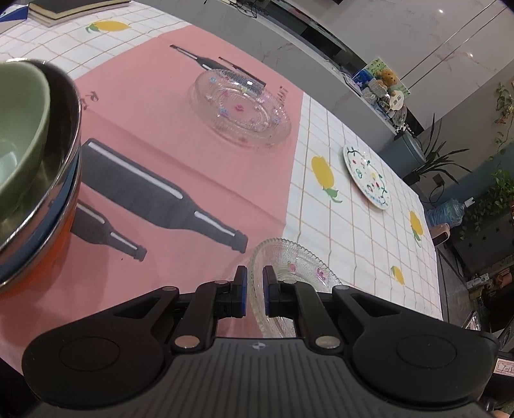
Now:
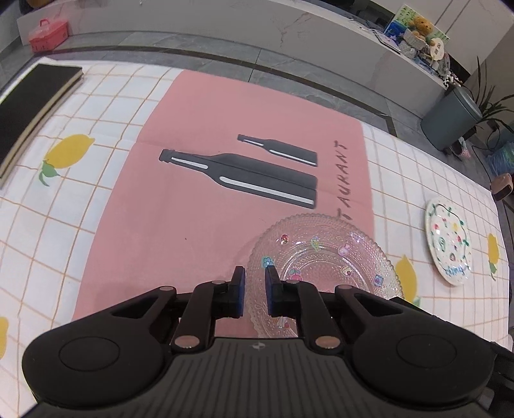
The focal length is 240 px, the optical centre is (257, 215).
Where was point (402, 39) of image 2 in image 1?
[367, 86]
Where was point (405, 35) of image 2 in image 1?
[370, 83]
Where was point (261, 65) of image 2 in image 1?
hidden
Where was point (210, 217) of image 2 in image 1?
[189, 73]
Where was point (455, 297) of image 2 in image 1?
[374, 219]
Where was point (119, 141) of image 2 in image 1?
[146, 33]
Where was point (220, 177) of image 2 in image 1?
[201, 64]
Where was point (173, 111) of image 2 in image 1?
[183, 35]
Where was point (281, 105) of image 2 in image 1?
[249, 59]
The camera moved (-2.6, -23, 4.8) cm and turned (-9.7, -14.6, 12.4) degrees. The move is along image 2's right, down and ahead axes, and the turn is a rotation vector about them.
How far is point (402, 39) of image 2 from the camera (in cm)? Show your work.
Match in image 1: (367, 86)
Lens distortion: too large to triangulate
Estimated depth ≈ 92.1 cm
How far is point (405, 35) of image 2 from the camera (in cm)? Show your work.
Match in image 1: (370, 83)
Lens distortion: too large to triangulate
Estimated depth ≈ 87.5 cm
